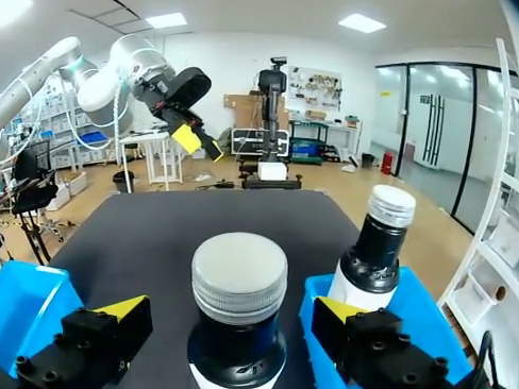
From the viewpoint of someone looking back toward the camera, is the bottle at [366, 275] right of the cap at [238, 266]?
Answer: No
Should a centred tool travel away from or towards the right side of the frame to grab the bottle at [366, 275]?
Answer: Towards
